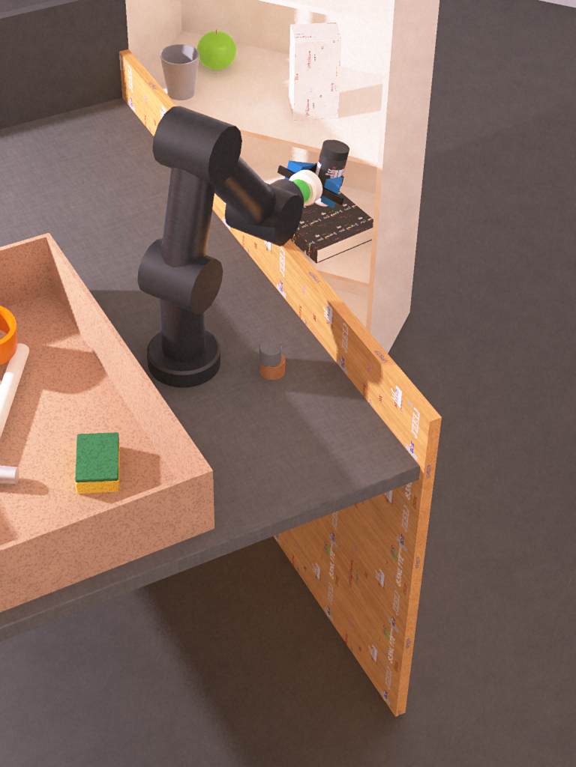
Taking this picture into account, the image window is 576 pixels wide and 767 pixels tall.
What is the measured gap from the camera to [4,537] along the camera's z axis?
2.070m

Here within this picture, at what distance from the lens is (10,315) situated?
7.545 ft

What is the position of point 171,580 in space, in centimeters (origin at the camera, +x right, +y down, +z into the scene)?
(-22.5, 38.0, 283.6)

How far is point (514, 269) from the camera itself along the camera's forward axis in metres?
3.551

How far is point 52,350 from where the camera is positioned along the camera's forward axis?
2.358 meters

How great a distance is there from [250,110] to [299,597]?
38.10 inches

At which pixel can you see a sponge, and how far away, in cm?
(97, 463), 213.6 cm

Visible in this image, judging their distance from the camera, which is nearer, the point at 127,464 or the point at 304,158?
the point at 127,464

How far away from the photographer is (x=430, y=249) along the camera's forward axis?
3601 millimetres

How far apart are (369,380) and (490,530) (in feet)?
2.618

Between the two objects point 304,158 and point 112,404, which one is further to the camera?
point 304,158

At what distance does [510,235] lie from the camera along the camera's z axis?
3.648 meters

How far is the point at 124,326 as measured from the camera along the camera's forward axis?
240.8cm

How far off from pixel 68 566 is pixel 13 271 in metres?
0.612

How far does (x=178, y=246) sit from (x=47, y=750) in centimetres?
96.4

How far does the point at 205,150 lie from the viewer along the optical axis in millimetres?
2060

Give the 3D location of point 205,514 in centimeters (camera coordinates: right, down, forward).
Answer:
(-11.6, 18.5, 206.2)

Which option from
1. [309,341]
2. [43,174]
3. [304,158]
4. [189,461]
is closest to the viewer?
[189,461]

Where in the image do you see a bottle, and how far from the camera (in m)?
(331, 162), 2.516 m
